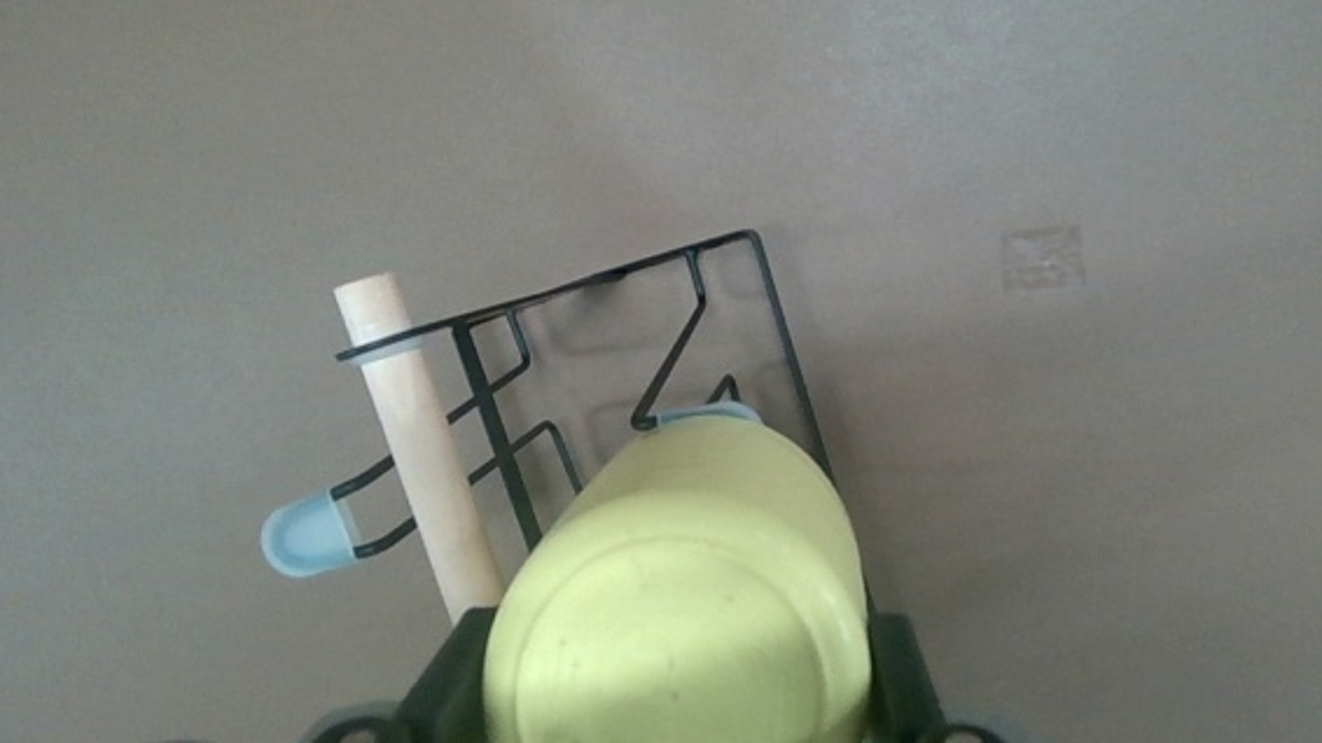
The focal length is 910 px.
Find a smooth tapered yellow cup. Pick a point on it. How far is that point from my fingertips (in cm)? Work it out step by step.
Where the fingertips would meet: pixel (693, 655), depth ≈ 16.4 cm
Smooth tapered yellow cup: pixel (673, 681), depth ≈ 12.5 cm
Forward = object depth - fingertip depth = 12.5 - 16.4 = -3.9 cm
Right of the fingertips ≈ 0.0 cm
Down from the fingertips ≈ -1.1 cm
Distance = √(forward² + right² + down²) = √((-3.9)² + 0.0² + (-1.1)²) = 4.1 cm
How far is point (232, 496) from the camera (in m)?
0.406
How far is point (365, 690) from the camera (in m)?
0.411
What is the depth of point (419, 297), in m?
0.380
